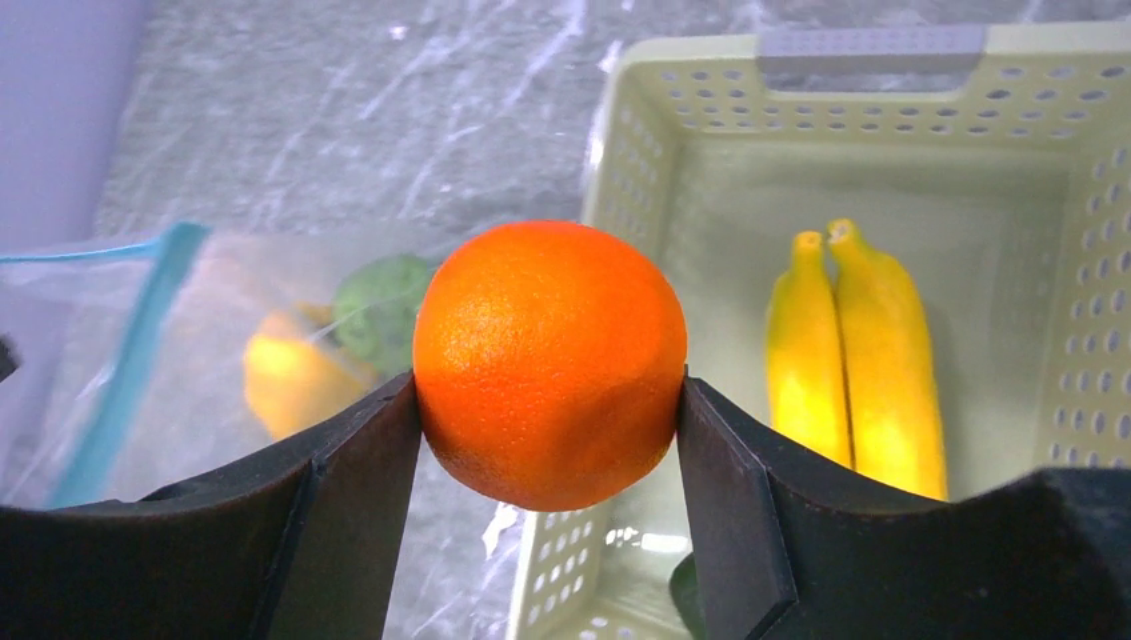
Input: To get to the orange ball, which way along the depth axis does the pale green basket at pixel (642, 160) move, closer to the camera or farther from it?
Output: closer
Input: Is the width of the orange ball shorter than 100 millimeters? Return a boolean.
Output: true
